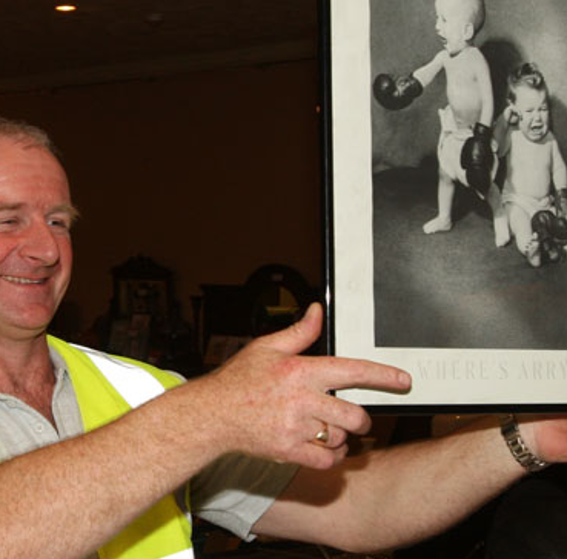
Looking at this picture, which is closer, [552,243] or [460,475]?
[552,243]

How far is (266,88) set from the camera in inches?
395

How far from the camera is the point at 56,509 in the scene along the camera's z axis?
4.38ft

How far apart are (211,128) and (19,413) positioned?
8745 millimetres

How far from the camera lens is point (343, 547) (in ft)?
6.50

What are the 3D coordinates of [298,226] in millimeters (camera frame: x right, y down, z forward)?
(108, -372, 9713)

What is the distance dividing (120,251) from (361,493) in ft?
30.8

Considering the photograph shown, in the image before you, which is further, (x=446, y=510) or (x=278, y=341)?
(x=446, y=510)

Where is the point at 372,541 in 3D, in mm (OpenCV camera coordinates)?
(123, 360, 1925)

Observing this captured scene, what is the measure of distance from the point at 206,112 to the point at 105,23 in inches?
71.5

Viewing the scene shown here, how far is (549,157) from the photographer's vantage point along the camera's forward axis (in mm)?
1521

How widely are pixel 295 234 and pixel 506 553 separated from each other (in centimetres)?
649

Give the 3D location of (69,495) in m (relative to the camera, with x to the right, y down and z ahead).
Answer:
(-0.20, 0.21, 1.34)

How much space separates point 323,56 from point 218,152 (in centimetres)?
914

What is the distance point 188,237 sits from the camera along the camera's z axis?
10.6 m

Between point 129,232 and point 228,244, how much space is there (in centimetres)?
117

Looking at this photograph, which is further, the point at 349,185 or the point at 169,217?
the point at 169,217

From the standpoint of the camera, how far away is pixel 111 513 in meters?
1.35

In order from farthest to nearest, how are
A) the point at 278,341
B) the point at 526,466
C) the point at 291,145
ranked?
the point at 291,145, the point at 526,466, the point at 278,341

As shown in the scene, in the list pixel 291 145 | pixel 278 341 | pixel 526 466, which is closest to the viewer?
pixel 278 341

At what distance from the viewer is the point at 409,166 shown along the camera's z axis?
143 cm

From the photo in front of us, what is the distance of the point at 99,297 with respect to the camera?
1131 centimetres

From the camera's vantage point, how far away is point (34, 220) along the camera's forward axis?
75.9 inches
